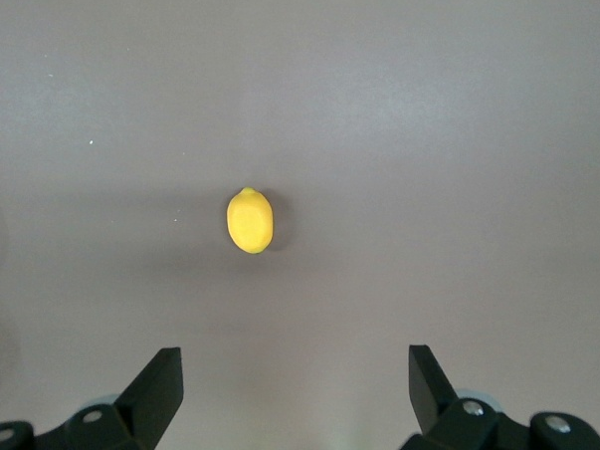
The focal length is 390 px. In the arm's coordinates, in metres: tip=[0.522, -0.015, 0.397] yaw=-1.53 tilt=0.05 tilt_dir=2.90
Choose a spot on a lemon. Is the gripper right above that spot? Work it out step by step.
Lemon: pixel (251, 220)
Going straight down, the gripper lands at: (314, 208)
Offset right in the image ≈ -0.083 m
Offset up in the image ≈ -0.007 m
Image right, in the arm's axes = (cos(yaw), sin(yaw)) = (cos(-1.53), sin(-1.53)) = (0.041, -0.999)
Image up, in the arm's axes = (-sin(yaw), cos(yaw)) = (0.999, 0.041)
Move = offset right * image right + offset up * image up = -0.083 * (0.041, -0.999) + (-0.007) * (0.999, 0.041) = (-0.010, 0.083) m
Goal = tip + move = (0.522, -0.015) + (-0.010, 0.083) = (0.512, 0.068) m
Length of the move = sqrt((-0.010)^2 + 0.083^2) = 0.084 m
Lined up (within 0.02 m)? 0.084 >= 0.02, so no
